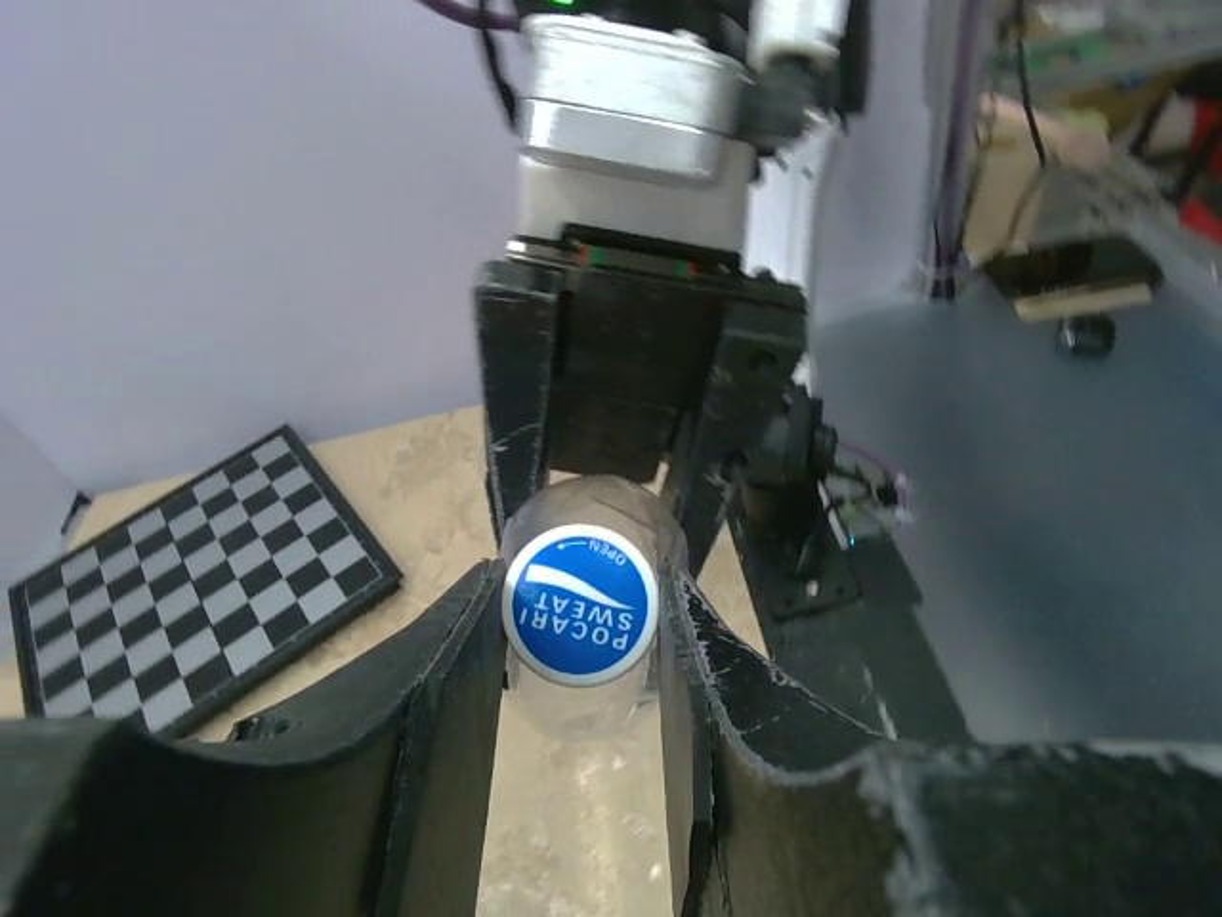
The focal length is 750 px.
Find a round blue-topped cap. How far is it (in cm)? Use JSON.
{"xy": [579, 602], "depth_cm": 14.1}
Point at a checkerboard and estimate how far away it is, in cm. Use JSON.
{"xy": [163, 619], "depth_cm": 67.5}
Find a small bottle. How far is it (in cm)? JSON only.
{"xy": [592, 549], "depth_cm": 14.1}
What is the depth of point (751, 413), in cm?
20.0
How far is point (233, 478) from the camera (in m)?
0.80
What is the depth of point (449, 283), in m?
0.77
